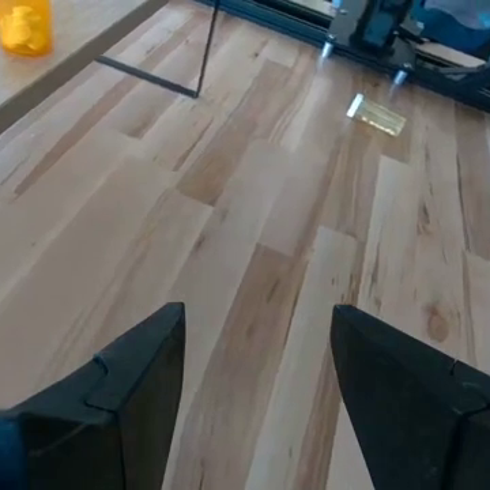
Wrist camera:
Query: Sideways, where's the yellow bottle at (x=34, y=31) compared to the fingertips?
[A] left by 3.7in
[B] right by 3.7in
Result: A
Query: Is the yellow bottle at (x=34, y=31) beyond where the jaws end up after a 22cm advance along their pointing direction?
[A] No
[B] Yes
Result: A
